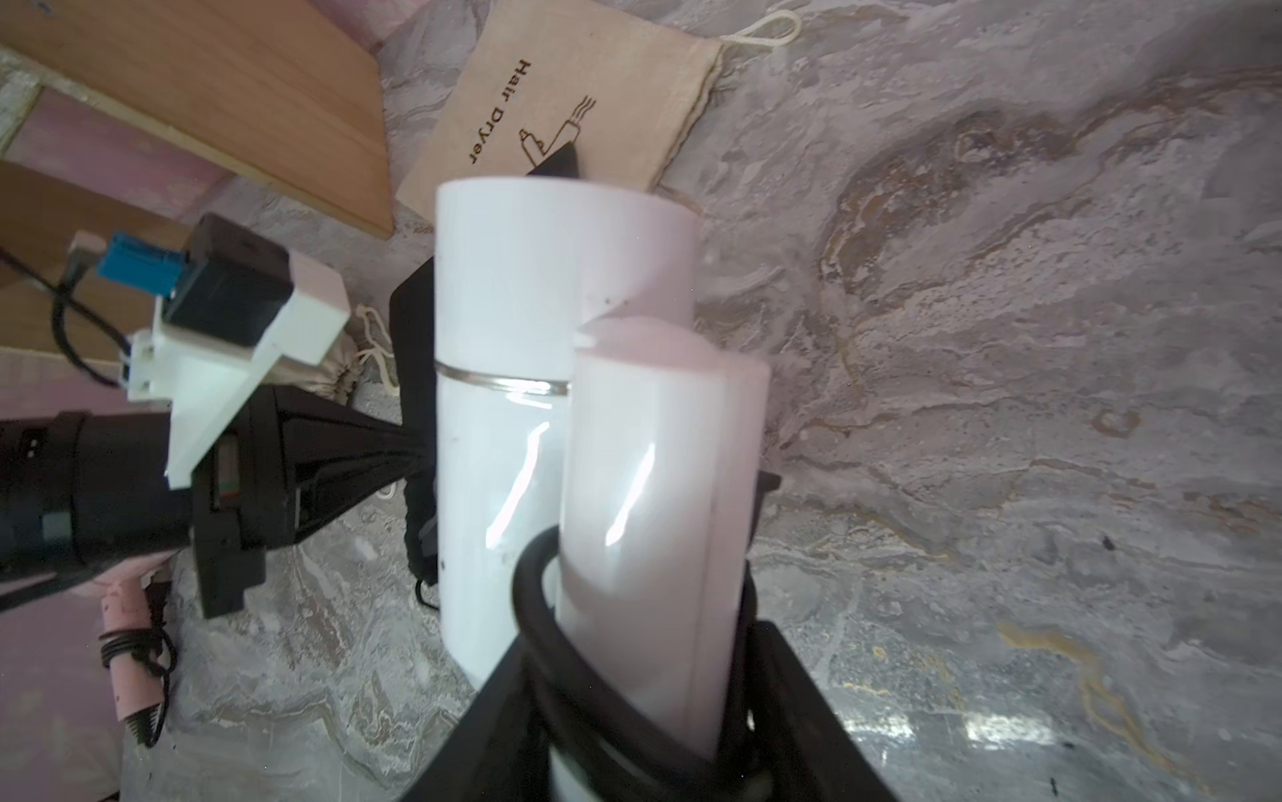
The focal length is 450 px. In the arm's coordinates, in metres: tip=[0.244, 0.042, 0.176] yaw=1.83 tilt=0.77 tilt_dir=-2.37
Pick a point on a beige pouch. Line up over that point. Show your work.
Beige pouch: pixel (598, 79)
Spot straight below the gripper: (776, 553)
Error right in the picture ~ -0.114 m
Error up in the picture ~ 0.313 m
Picture right, in the arm's axes = (cos(yaw), sin(yaw)) = (cos(1.83), sin(1.83)) = (-0.256, 0.967)
Picture up, in the arm's axes = (-sin(yaw), cos(yaw)) = (-0.967, -0.256)
Move = error right * picture right + error up * picture up = -0.114 * (-0.256, 0.967) + 0.313 * (-0.967, -0.256) = (-0.273, -0.190) m
Goal = tip + move = (0.244, 0.042) + (-0.273, -0.190) = (-0.029, -0.148) m
Distance to move = sqrt((-0.273)**2 + (-0.190)**2) = 0.333 m
Lined up before the move (within 0.02 m)? 0.333 >= 0.02, so no
